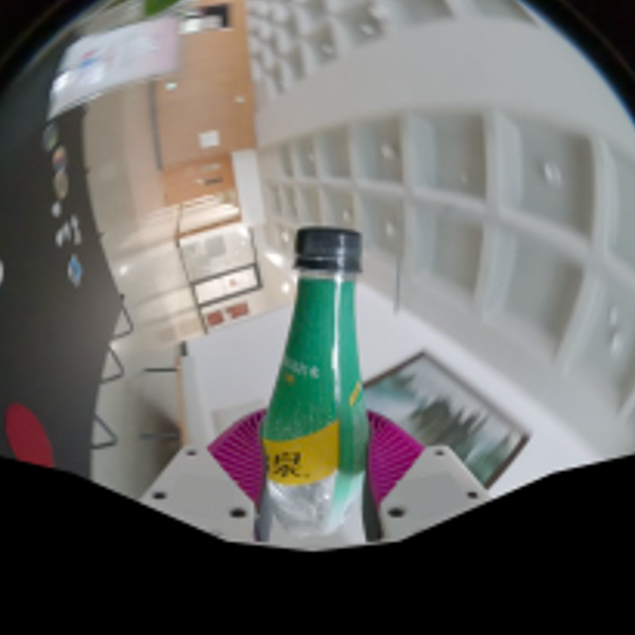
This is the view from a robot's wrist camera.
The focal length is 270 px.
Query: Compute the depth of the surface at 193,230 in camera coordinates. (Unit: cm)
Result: Around 602.7 centimetres.
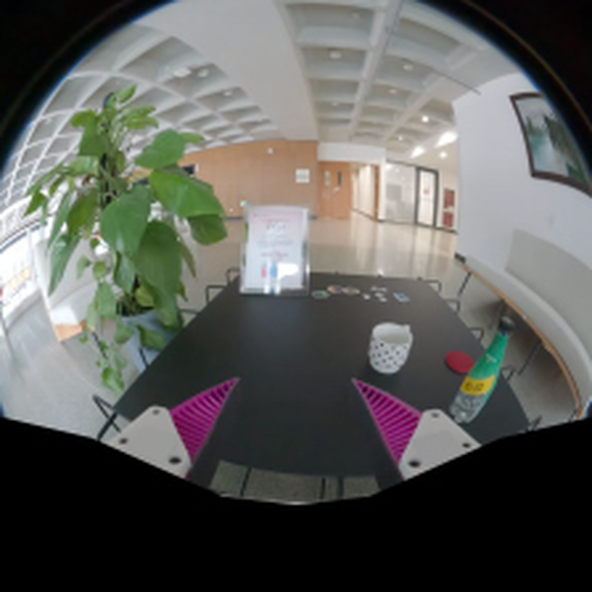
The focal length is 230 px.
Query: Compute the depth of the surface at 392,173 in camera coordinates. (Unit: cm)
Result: Around 598.5 centimetres.
